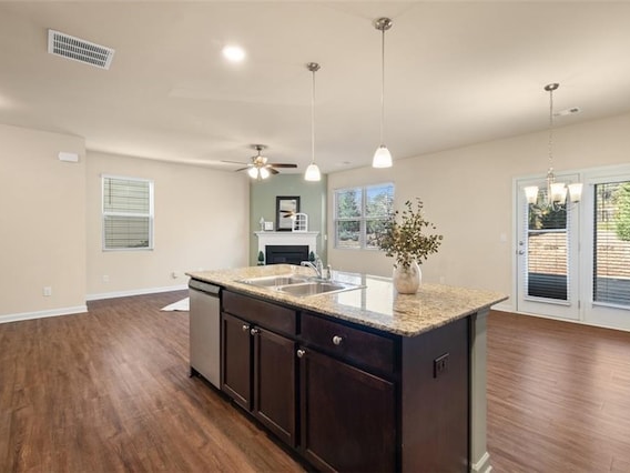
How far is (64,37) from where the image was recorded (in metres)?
2.48

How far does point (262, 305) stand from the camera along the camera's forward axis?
2.10 meters

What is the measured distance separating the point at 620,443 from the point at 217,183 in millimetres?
7397

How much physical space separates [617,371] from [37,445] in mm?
4495

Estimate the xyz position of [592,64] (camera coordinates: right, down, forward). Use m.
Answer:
(2.40, -1.48, 2.87)

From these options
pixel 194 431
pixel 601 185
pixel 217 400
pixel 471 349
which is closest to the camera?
pixel 471 349

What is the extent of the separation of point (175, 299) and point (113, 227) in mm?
1852

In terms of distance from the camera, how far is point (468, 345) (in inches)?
68.4

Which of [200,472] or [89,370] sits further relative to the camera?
[89,370]

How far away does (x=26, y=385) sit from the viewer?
9.11 ft

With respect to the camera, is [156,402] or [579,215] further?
[579,215]

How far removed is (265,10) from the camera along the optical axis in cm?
217

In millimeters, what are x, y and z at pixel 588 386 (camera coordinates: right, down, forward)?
(2222, 1221, 2702)

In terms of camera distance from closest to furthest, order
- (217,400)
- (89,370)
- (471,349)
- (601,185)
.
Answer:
(471,349), (217,400), (89,370), (601,185)

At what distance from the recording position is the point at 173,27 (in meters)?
2.36

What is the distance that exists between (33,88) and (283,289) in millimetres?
3320

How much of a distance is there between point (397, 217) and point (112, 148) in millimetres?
5341

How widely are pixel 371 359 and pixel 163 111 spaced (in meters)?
3.87

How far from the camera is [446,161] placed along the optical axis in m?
5.92

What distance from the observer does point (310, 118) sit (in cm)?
420

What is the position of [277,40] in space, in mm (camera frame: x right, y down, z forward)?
(-278, -1464, 2502)

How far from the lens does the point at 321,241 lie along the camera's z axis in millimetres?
8202

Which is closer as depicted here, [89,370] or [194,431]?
[194,431]
